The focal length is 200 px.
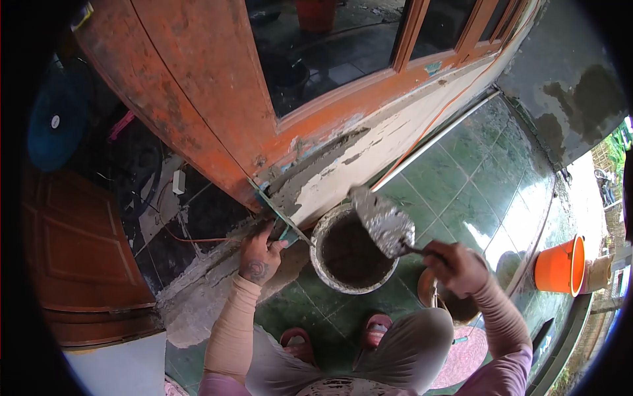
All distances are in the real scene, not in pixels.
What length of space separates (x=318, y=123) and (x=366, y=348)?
0.72m

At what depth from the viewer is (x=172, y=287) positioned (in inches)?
24.93

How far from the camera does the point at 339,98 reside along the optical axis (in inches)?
10.17

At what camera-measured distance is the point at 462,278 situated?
0.26 m

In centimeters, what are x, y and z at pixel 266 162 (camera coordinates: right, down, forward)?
(-9.0, -4.6, 26.9)

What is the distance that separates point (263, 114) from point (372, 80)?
0.595ft

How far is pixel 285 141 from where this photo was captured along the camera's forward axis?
0.26m

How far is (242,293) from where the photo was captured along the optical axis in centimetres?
29.8

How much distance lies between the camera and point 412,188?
82.0 cm

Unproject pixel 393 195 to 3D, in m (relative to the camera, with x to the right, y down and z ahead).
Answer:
(0.257, 0.000, 0.809)

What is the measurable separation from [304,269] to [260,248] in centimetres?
42.2

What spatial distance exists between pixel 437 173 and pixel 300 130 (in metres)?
0.79

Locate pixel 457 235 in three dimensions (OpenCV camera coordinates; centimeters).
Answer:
(56.2, 18.1, 76.5)

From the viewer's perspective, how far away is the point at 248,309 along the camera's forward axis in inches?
11.72

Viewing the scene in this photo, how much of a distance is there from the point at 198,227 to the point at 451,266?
2.945ft

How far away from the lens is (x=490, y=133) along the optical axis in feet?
3.15

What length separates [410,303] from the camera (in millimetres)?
662

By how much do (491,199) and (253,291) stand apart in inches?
43.15
